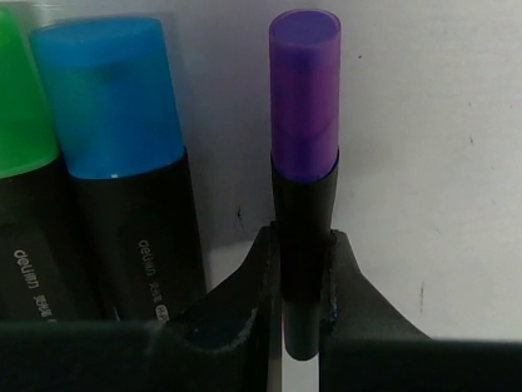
The remaining forward travel before the fingers are even with the purple pen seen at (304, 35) is 0.006 m.
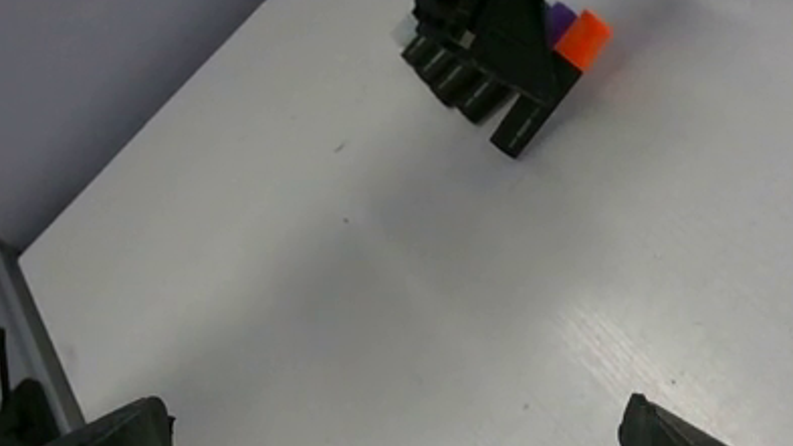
The remaining forward travel before the fingers are even with the bright orange plastic cap is 0.396 m.
